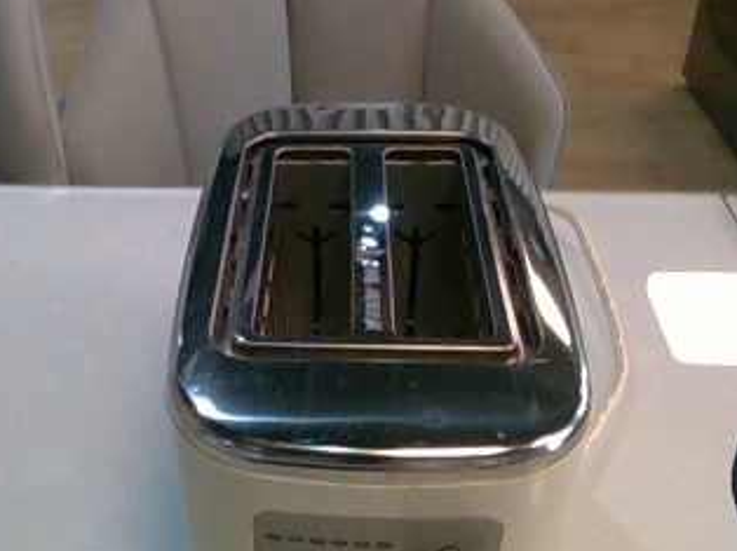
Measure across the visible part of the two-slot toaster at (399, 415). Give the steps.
True size: about 14.0 cm
Opposite edges: (174, 415), (590, 415)
Size in pixels = 590 - 174 = 416 px
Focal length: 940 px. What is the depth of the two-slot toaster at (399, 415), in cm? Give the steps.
Distance from the camera = focal length * true size / size in pixels = 940 * 14.0 / 416 = 31.6 cm
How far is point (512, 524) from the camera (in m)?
0.31
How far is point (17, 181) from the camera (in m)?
0.85
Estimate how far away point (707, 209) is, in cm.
75.2
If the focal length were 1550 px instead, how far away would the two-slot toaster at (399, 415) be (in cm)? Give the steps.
Distance from the camera = focal length * true size / size in pixels = 1550 * 14.0 / 416 = 52.2 cm
